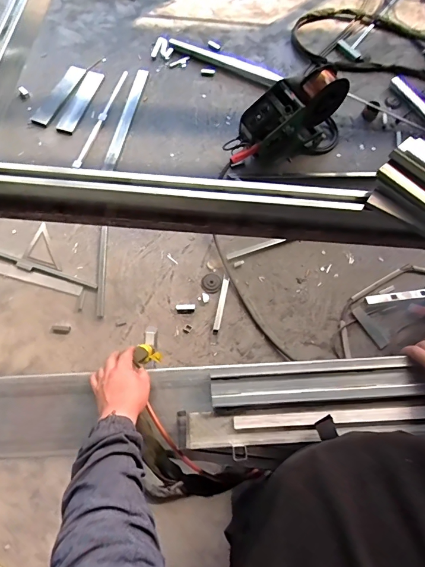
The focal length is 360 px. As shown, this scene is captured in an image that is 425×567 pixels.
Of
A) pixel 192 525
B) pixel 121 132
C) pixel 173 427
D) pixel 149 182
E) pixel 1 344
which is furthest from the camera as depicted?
pixel 121 132

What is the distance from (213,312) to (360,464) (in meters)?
1.247

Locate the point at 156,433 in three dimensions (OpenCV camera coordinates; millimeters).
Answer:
(-99, 264, 641)

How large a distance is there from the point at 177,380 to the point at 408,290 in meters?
1.244

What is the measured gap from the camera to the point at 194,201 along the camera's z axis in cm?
97.7

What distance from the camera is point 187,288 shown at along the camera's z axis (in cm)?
165.8

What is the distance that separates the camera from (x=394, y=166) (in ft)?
2.900

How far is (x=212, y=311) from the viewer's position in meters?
1.598

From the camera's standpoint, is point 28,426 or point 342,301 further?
point 342,301

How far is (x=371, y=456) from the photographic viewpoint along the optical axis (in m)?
0.377

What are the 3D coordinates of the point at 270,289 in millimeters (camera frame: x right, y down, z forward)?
(268, 26, 1669)

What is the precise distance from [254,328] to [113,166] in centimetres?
109.6

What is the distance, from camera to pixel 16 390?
2.310ft

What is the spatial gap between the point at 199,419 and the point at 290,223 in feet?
1.844

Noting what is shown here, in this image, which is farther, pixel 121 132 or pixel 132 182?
pixel 121 132

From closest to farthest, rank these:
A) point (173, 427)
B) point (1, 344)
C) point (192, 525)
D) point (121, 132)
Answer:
1. point (173, 427)
2. point (192, 525)
3. point (1, 344)
4. point (121, 132)

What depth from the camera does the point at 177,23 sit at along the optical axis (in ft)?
7.846

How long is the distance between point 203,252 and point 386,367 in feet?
3.829

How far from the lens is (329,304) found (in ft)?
5.322

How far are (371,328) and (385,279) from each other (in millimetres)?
248

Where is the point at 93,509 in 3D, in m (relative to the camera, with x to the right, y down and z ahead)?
(-0.135, 0.255, 0.412)

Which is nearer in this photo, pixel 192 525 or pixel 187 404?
pixel 187 404

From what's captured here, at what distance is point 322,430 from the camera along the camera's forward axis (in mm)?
600
